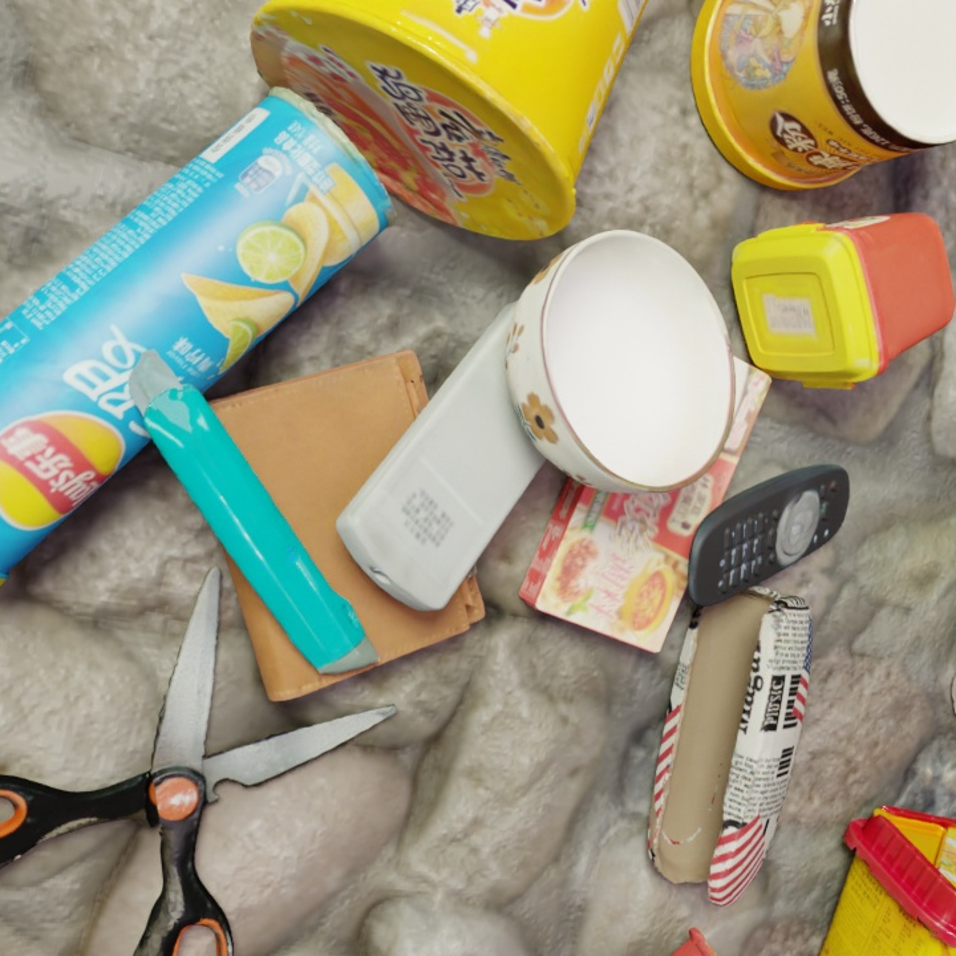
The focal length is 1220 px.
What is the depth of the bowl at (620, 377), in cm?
53.6
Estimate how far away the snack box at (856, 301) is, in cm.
60.6
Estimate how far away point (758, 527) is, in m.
0.612
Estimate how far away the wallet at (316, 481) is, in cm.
53.3
